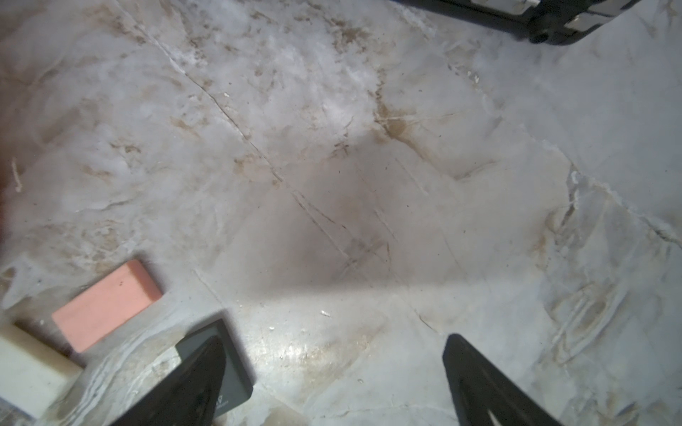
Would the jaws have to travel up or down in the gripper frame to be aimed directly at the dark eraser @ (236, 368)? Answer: For pointing at the dark eraser @ (236, 368), the required vertical shift in the gripper frame is down.
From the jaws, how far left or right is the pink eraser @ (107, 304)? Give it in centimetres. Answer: The lateral offset of the pink eraser @ (107, 304) from the gripper fingertips is 12.2 cm left.
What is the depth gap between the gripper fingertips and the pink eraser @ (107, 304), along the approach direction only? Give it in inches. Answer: The along-axis distance from the fingertips to the pink eraser @ (107, 304) works out to 1.2 in.
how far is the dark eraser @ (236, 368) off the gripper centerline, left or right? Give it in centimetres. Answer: Seen from the wrist camera, the dark eraser @ (236, 368) is offset from the fingertips by 5.7 cm left.
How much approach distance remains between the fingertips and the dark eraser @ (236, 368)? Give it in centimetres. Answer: The axial distance from the jaws to the dark eraser @ (236, 368) is 2.1 cm.
